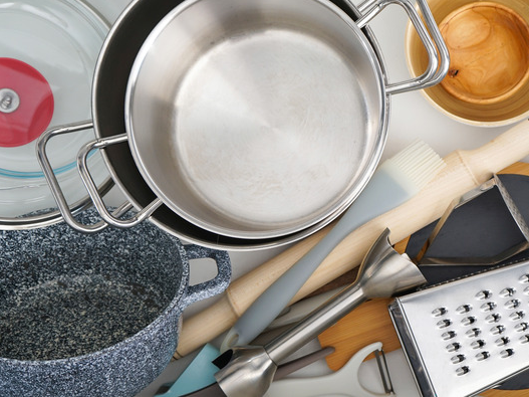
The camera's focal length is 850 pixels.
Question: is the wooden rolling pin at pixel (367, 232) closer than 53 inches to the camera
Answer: Yes

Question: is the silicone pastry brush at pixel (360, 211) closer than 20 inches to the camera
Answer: No

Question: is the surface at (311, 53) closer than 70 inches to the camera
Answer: Yes

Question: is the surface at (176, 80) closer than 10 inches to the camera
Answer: No

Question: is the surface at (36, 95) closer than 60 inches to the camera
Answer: Yes

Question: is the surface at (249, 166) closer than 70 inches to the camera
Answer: Yes

